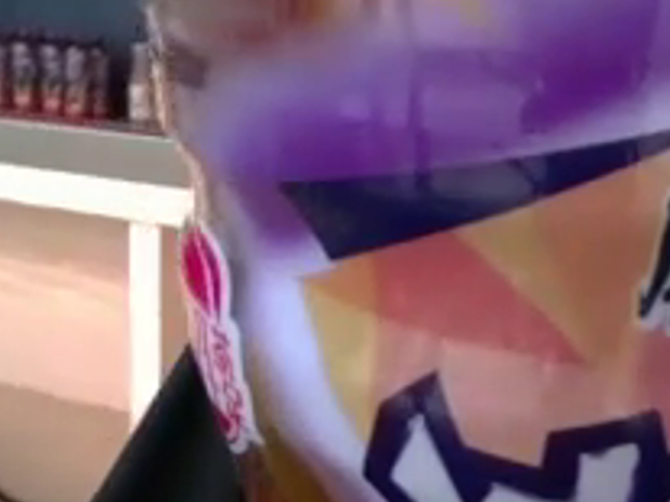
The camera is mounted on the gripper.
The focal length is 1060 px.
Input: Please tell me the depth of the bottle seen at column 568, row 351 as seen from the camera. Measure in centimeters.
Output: approx. 6.5 cm
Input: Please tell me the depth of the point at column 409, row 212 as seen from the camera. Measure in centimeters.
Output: approx. 6.4 cm
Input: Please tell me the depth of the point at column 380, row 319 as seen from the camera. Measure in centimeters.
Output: approx. 6.7 cm
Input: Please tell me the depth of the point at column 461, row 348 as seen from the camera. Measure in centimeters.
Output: approx. 6.6 cm
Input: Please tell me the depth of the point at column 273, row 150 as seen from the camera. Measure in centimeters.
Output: approx. 6.6 cm
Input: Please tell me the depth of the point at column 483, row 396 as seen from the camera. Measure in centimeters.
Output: approx. 6.7 cm
